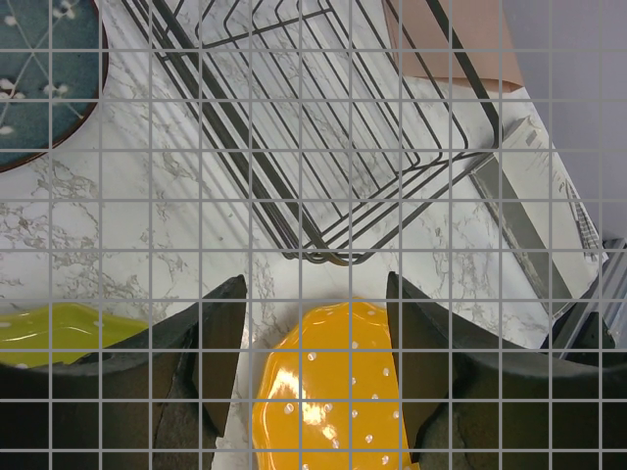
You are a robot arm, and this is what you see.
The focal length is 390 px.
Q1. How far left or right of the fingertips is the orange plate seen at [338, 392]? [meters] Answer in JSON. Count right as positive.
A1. {"right_m": 0.019}

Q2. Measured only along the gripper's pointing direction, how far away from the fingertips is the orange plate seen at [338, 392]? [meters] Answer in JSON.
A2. {"result_m": 0.031}

